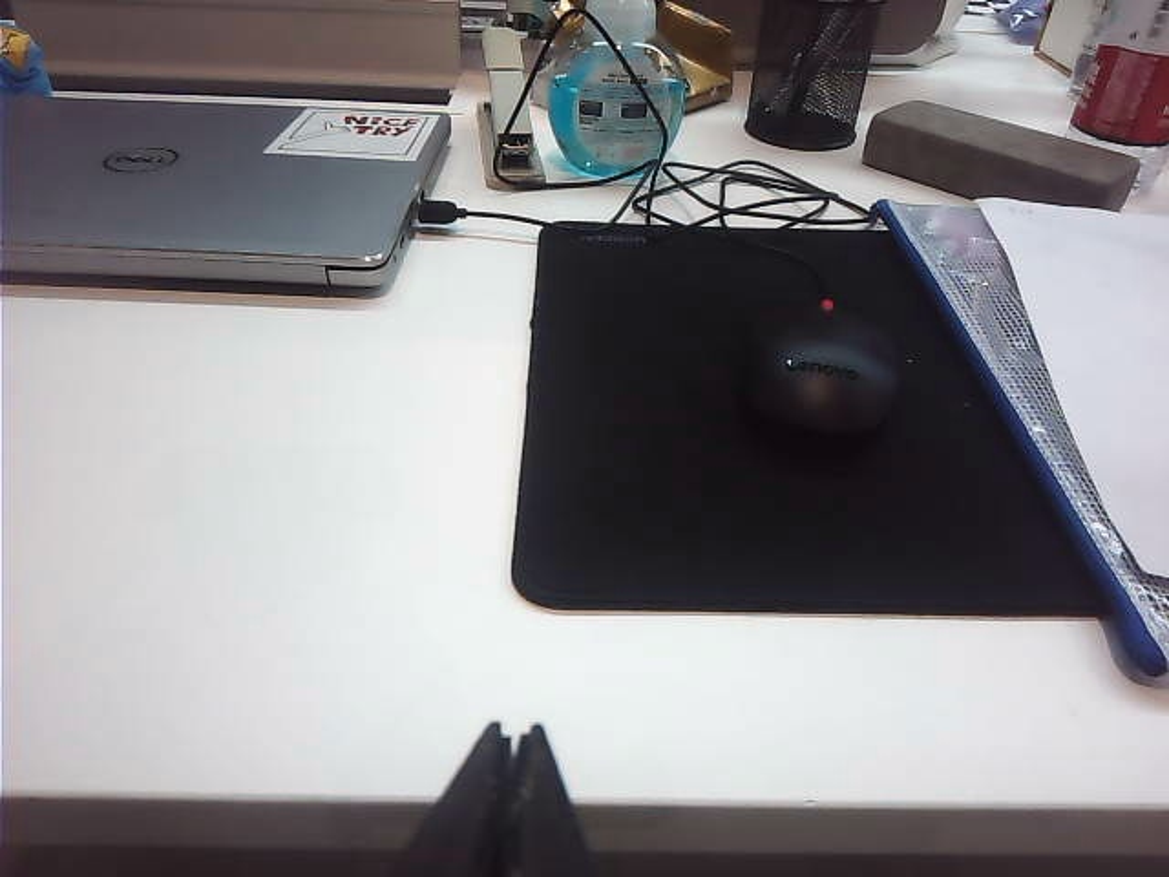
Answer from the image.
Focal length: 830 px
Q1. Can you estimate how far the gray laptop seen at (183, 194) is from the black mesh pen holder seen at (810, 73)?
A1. They're about 0.420 meters apart.

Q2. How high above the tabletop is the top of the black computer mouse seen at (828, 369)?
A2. Its top is 0.032 meters up.

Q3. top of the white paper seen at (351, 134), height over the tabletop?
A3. It reaches 0.022 meters.

